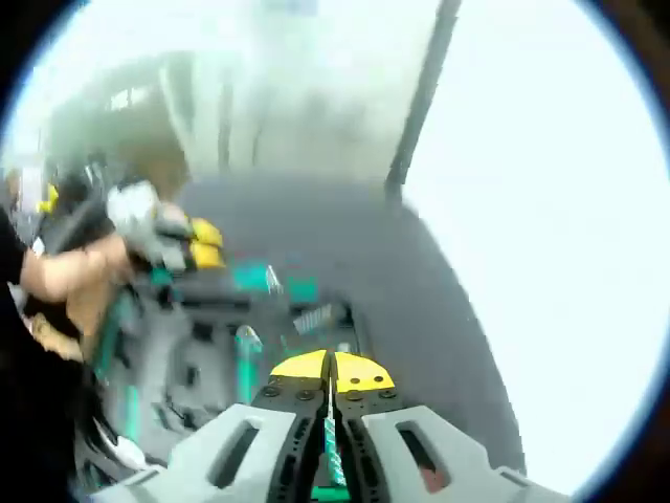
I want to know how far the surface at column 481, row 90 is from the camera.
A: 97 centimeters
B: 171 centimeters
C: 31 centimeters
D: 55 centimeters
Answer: C: 31 centimeters
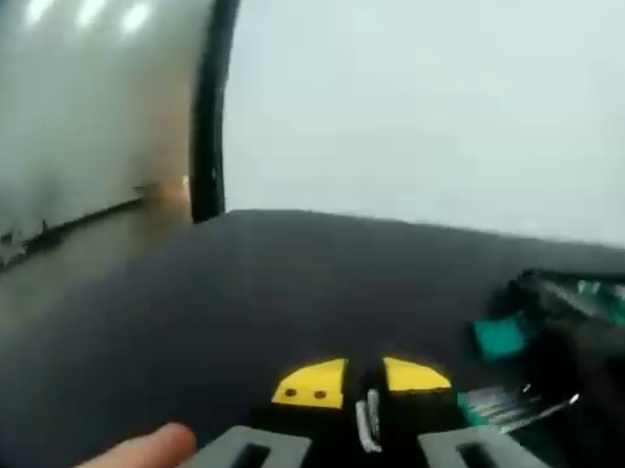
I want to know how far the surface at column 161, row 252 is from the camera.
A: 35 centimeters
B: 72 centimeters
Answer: A: 35 centimeters
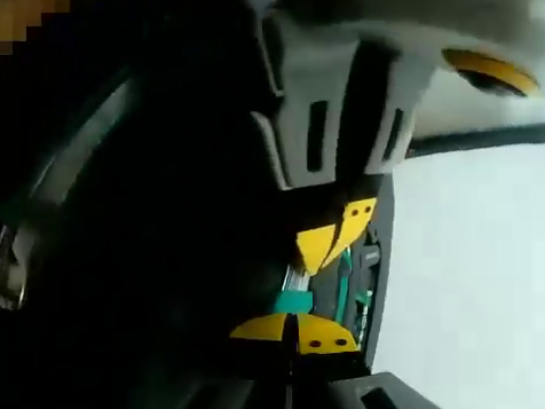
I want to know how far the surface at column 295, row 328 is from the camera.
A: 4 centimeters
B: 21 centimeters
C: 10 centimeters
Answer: C: 10 centimeters
